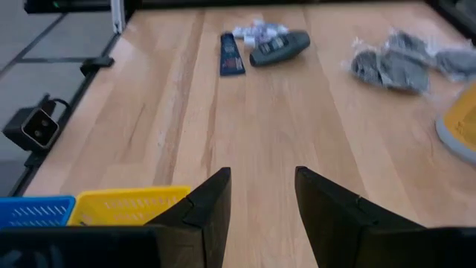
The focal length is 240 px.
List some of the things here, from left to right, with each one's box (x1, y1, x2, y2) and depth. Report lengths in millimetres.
1. blue plastic basket: [0, 196, 75, 229]; 236 mm
2. black camera: [2, 95, 68, 152]; 314 mm
3. yellow plastic basket: [68, 186, 190, 226]; 244 mm
4. crumpled white plastic wrapper: [232, 19, 289, 48]; 485 mm
5. gray item in plastic bag: [351, 51, 429, 94]; 386 mm
6. gray item in plastic bag: [386, 31, 433, 65]; 427 mm
7. gray item in plastic bag: [435, 49, 476, 81]; 401 mm
8. yellow and gray object: [436, 81, 476, 165]; 298 mm

